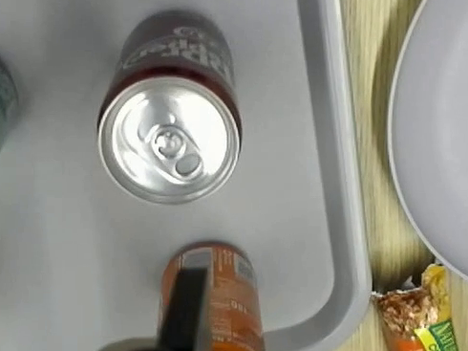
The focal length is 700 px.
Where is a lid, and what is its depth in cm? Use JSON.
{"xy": [169, 128], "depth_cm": 26.5}
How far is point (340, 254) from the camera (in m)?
0.42
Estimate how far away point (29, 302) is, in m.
0.42
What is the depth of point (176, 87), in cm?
26.0
